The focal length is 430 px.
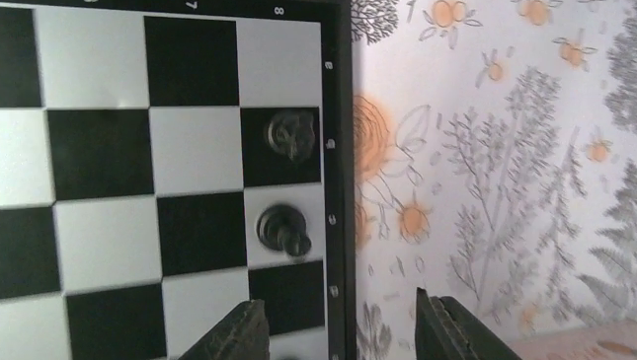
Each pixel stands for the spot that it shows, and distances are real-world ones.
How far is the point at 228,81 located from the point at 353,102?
2.00 inches

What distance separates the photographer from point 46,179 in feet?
0.477

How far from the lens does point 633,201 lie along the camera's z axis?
26.2cm

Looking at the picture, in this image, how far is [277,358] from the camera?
0.588ft

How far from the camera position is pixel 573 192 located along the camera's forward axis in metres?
0.244

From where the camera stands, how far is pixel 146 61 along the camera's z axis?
0.150 meters

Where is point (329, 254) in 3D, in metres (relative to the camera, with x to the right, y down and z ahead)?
(0.005, 0.032, 0.181)

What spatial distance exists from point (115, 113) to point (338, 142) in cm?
8.3

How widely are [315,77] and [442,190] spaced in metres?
0.092

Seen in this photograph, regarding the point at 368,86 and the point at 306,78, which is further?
the point at 368,86

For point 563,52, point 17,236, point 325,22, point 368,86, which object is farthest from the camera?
point 563,52

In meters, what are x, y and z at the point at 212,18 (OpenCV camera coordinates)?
(-0.038, -0.059, 0.155)

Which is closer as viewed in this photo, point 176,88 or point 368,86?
point 176,88

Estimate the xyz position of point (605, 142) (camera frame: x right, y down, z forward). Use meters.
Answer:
(0.176, -0.023, 0.247)

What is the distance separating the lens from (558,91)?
23.0 centimetres

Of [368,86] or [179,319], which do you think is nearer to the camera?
[179,319]

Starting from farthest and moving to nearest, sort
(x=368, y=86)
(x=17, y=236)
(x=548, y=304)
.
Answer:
(x=548, y=304) > (x=368, y=86) > (x=17, y=236)

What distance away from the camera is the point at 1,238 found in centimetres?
14.4

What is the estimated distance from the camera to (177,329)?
0.541 feet

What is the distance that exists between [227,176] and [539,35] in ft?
0.599

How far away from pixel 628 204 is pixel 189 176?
10.54 inches

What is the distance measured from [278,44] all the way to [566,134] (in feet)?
0.580

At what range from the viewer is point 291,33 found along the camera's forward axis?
0.539 feet
